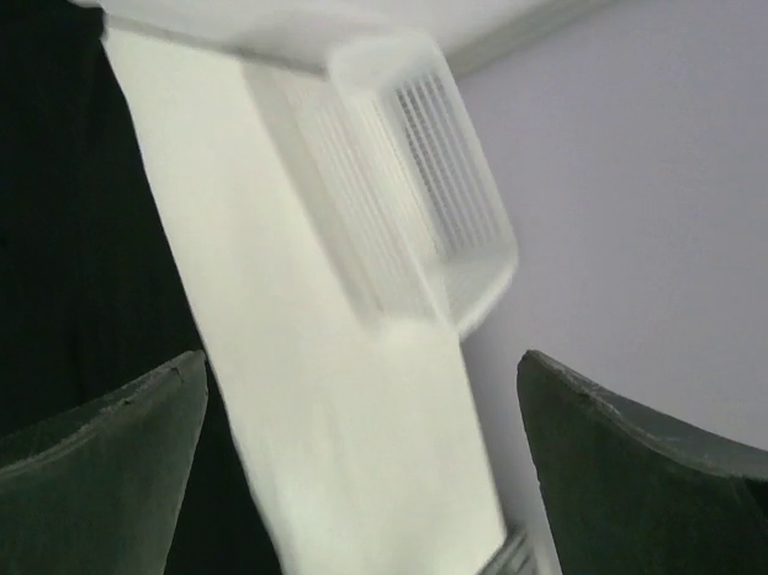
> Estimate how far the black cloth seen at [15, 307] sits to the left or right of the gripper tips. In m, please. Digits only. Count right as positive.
-0.247
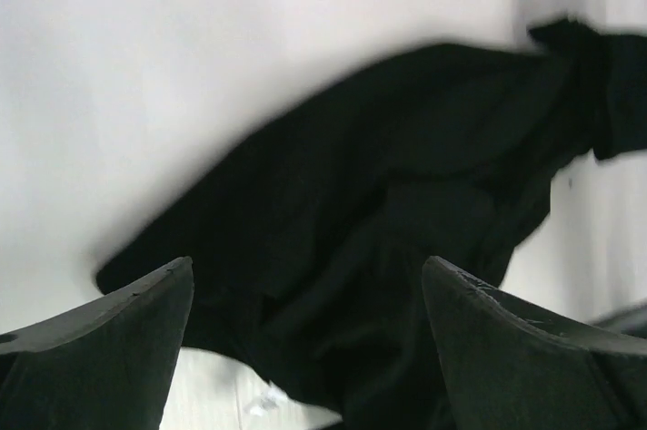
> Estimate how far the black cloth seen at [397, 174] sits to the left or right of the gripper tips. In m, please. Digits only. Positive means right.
0.063
